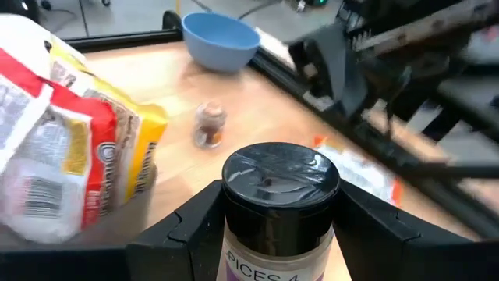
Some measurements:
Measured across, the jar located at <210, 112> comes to 0.04 m.
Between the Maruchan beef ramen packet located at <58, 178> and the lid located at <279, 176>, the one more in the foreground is the lid.
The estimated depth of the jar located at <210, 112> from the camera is 0.32 m.
